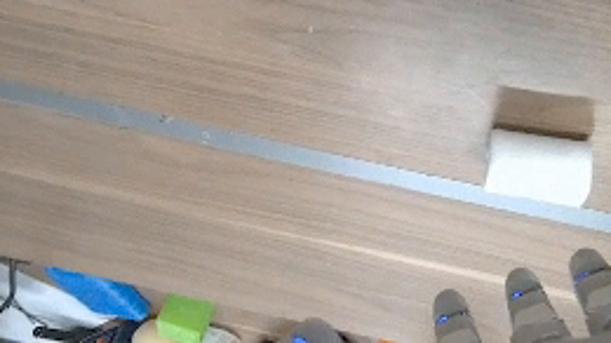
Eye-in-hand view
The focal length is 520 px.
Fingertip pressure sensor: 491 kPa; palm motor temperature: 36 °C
What's the z-distance of the bandage at (539,165) from the camera?
Answer:
25.1 centimetres
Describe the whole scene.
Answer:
The view looks down on a wood-grain surface with a pale grey strip running diagonally across it. A white roll rests near the strip on the right and casts a shadow. Along the bottom are grey robotic fingertips with blue spots, and at the lower left there is some clutter that includes a bright green block and something blue.
Please determine how far apart the bandage at (539,165) and pixel (384,69) are.
Answer:
9.2 centimetres
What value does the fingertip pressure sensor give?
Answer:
491 kPa
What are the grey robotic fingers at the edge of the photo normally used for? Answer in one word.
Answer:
Grasping
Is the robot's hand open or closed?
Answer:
It looks open.
